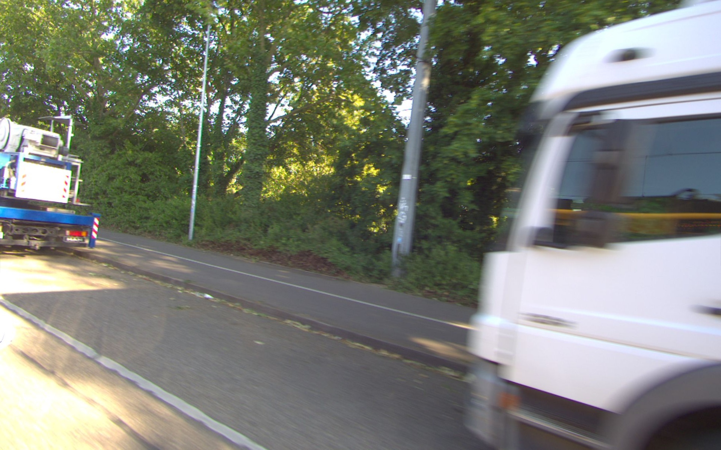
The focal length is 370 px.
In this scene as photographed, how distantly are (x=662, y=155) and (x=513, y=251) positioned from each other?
236 cm

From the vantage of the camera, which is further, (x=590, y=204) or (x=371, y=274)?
(x=371, y=274)

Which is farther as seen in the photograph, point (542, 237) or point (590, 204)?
point (542, 237)

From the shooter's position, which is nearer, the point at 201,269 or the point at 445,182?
the point at 201,269

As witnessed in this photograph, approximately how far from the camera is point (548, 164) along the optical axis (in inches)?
88.5

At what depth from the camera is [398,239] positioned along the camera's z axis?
10039 mm

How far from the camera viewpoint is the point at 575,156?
2.20m

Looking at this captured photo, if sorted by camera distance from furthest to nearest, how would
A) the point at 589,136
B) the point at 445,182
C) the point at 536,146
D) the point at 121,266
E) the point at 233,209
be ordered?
1. the point at 233,209
2. the point at 445,182
3. the point at 121,266
4. the point at 536,146
5. the point at 589,136

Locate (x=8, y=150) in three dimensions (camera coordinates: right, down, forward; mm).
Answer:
(-8445, -1943, 8847)

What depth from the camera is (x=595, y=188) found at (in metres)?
1.90

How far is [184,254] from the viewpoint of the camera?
1133cm

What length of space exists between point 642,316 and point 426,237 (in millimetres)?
9873

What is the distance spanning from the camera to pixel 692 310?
179cm

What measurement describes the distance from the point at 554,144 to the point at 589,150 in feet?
1.07

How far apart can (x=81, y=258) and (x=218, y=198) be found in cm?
821

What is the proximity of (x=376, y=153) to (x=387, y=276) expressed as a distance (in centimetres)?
455

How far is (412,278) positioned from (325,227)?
3.73m

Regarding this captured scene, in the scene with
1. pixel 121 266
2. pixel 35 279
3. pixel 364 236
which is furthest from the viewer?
pixel 364 236

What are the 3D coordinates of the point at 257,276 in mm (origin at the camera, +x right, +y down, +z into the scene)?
(-2563, 979, 9111)

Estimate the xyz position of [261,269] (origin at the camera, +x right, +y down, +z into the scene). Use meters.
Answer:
(-2.79, 0.91, 10.25)

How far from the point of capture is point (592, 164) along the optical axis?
197 centimetres

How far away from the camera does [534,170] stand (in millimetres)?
2150

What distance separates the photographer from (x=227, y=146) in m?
17.2
